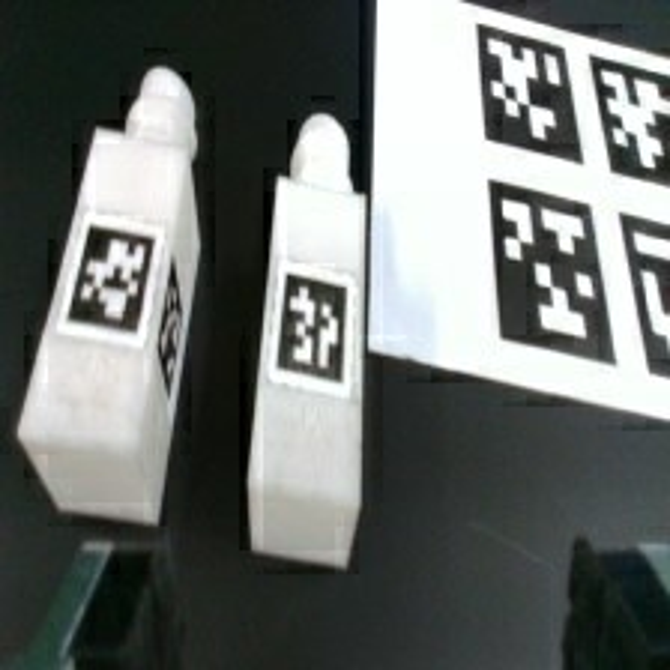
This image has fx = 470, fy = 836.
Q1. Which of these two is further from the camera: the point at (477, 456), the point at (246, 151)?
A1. the point at (246, 151)

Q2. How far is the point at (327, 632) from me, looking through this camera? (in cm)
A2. 14.6 cm

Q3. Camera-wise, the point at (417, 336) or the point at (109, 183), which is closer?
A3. the point at (109, 183)

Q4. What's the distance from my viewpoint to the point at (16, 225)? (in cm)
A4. 17.6 cm

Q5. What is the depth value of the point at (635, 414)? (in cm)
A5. 18.5 cm

